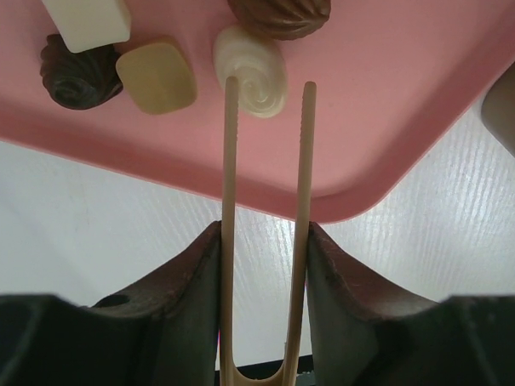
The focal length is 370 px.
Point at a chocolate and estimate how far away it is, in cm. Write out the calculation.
Location: (82, 83)
Edges: (73, 109), (85, 51)
Span in the image = √((85 - 73)² + (109 - 51)²) = 59 px
Real span ≈ 2.2 cm
Depth = focal length × real span / span in the image = 370 × 2.2 / 59 = 13.8 cm
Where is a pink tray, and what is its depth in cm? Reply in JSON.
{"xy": [420, 39], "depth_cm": 14.7}
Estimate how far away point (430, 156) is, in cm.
19.4
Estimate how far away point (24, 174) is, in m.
0.175
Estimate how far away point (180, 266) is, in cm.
9.5
